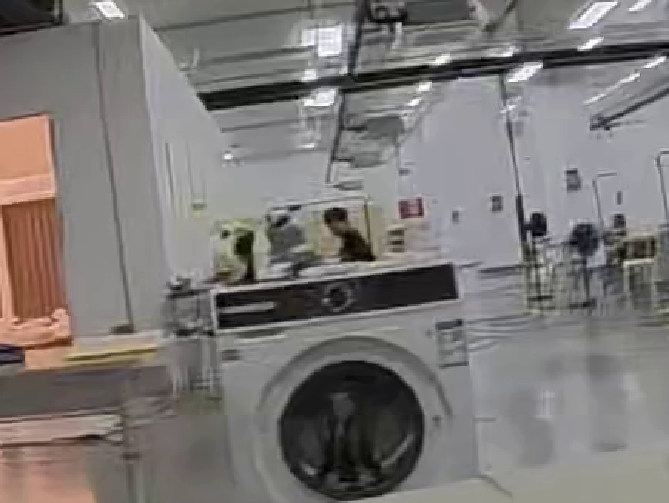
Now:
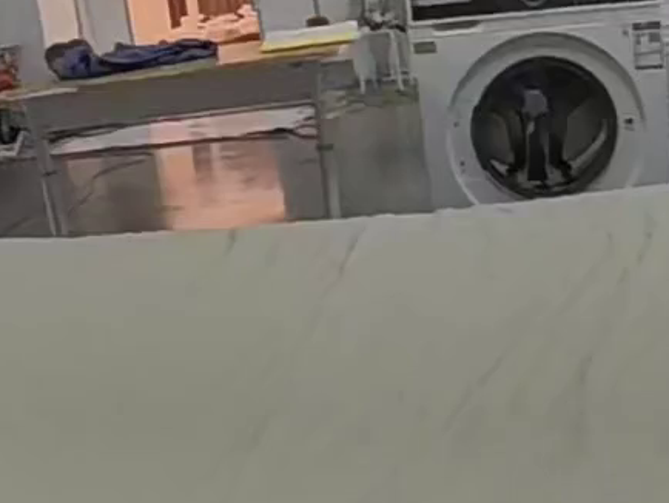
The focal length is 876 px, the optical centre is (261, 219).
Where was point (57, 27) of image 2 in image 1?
out of view
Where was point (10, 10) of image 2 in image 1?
out of view
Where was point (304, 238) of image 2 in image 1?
out of view
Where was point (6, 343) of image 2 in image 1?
out of view
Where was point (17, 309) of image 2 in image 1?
out of view
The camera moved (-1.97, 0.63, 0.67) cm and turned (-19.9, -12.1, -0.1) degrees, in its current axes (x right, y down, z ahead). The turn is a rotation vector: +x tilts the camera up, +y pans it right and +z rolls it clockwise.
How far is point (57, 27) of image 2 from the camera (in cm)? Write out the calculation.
In image 1: out of view, so can't triangulate
Depth by eye ≈ 688.3 cm
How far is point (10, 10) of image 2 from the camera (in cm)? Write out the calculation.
In image 1: out of view, so can't triangulate
Depth by eye ≈ 667.8 cm
